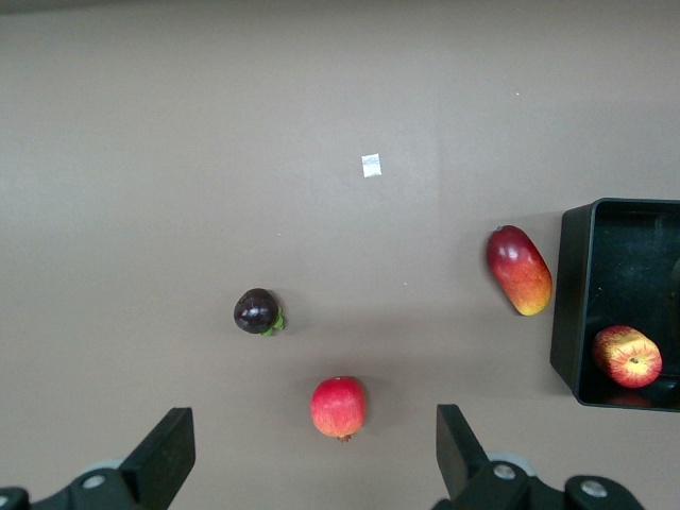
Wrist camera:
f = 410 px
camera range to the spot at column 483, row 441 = 59 cm
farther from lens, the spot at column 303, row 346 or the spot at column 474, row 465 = the spot at column 303, row 346
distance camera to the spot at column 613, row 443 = 57 cm
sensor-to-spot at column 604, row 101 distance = 54 cm
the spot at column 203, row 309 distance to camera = 61 cm
